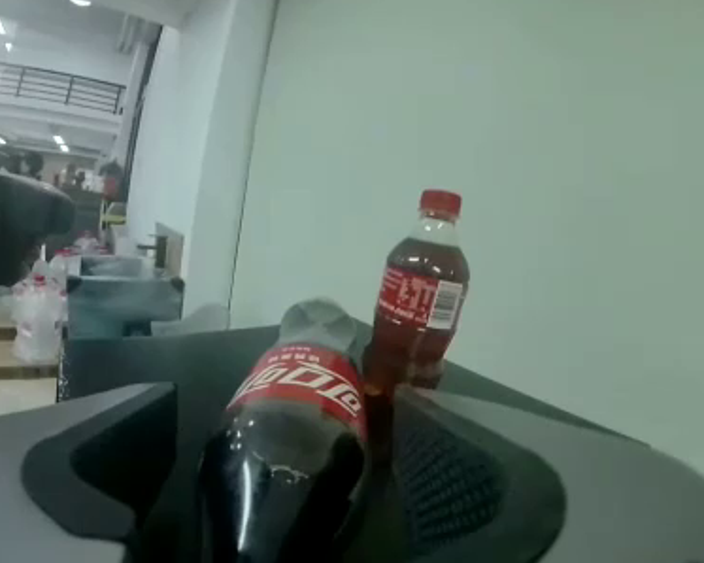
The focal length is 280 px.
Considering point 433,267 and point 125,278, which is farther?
point 125,278

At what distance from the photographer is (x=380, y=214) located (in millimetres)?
790

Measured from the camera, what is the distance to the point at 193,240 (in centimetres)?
112.5

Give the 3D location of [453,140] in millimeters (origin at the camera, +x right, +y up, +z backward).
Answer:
(256, 328, -642)

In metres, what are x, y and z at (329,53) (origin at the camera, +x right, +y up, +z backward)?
(-0.044, 0.815, -0.848)

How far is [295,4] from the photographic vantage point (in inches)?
37.00

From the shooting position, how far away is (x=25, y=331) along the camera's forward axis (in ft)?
3.140

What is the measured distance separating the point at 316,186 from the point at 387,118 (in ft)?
1.079

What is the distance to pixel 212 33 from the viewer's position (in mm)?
1040

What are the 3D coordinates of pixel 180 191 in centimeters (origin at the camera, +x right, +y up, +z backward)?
(-86.0, 45.1, -122.3)

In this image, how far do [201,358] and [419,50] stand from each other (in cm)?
88.7

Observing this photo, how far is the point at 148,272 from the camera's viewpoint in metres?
1.167

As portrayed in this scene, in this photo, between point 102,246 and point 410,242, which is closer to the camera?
point 410,242

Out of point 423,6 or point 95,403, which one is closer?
point 95,403

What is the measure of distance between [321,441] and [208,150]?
129.9 cm

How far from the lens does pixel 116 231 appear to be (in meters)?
1.992

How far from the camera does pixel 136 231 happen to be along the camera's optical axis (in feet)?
6.533

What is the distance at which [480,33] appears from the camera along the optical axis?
55.0cm

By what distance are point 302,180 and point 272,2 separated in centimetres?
103.7

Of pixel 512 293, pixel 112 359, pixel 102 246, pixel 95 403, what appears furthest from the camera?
pixel 102 246

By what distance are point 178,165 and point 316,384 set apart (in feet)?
5.308

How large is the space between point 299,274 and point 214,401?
86.0 cm

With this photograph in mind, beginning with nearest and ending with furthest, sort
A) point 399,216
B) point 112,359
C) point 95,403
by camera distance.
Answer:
1. point 95,403
2. point 112,359
3. point 399,216
